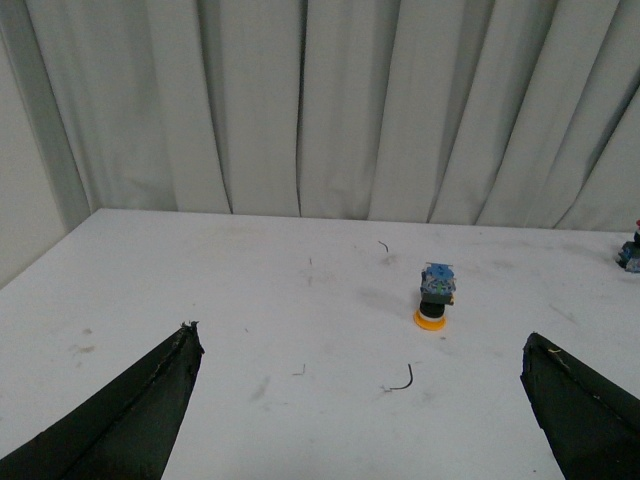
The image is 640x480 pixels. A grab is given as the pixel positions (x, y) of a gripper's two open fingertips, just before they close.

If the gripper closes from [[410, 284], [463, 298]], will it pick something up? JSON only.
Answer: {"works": true}

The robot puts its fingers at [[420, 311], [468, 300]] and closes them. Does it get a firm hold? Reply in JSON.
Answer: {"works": false, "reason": "slips"}

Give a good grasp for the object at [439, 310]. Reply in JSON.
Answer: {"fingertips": [[410, 291], [460, 295]]}

